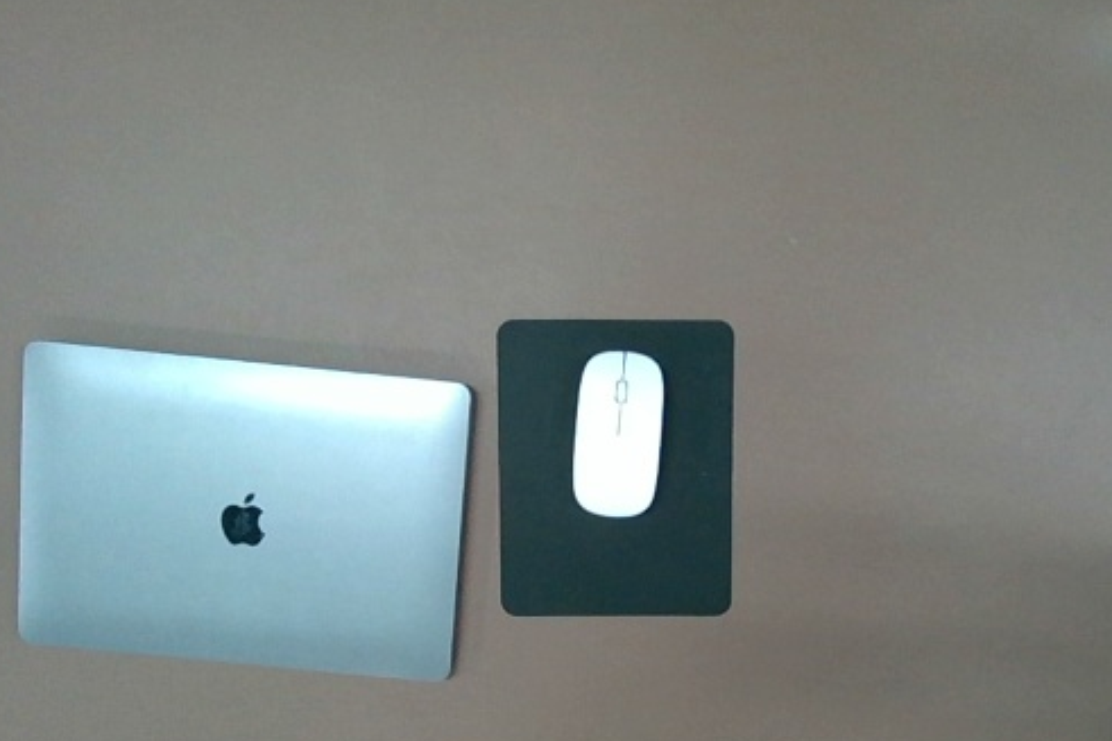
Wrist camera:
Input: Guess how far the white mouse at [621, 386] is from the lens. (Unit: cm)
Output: It's about 59.9 centimeters away.
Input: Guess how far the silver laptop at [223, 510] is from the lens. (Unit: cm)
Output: It's about 60.9 centimeters away.
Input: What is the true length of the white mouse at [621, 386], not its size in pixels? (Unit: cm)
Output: Maybe 11.2 centimeters.
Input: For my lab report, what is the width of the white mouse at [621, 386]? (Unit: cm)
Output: I'd say 5.9 centimeters.
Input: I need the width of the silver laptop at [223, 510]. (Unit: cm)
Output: Close to 21.2 centimeters.
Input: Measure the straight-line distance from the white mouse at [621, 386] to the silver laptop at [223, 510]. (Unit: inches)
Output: About 11.5 inches.
